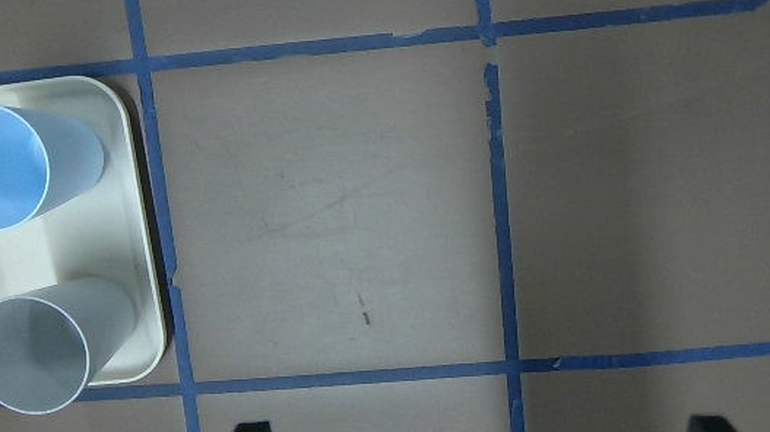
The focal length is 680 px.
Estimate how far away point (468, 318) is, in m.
0.487
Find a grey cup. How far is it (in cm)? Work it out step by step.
Position in the image: (38, 348)
Endpoints: (40, 289), (71, 401)
Size in pixels = √((71 − 40)² + (401 − 289)²) = 116 px
Actual size ≈ 7.5 cm
Depth = focal length × actual size ÷ size in pixels = 680 × 7.5 ÷ 116 = 44.0 cm
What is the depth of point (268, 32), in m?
0.464
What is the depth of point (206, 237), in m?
0.488
